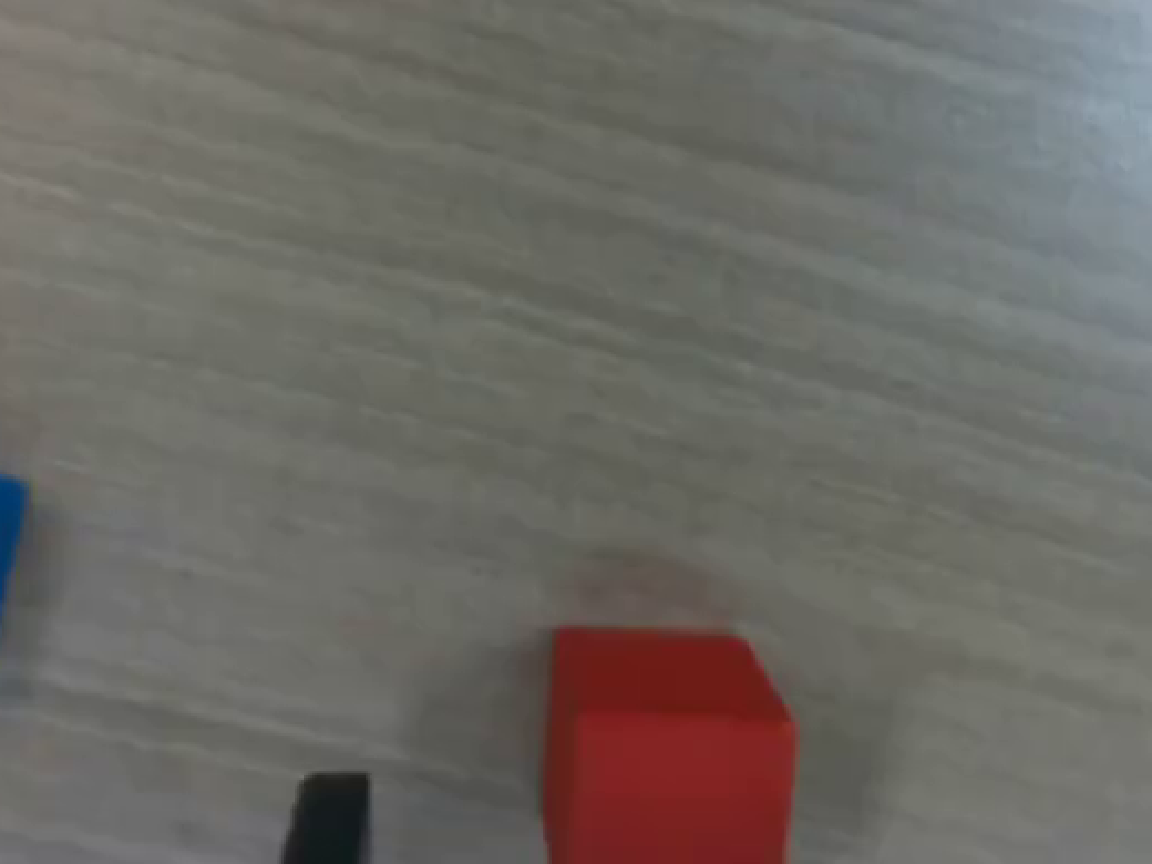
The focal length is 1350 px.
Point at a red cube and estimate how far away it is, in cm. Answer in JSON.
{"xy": [670, 754], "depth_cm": 15.3}
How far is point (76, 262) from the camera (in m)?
0.17
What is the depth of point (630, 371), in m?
0.17
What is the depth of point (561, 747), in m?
0.16
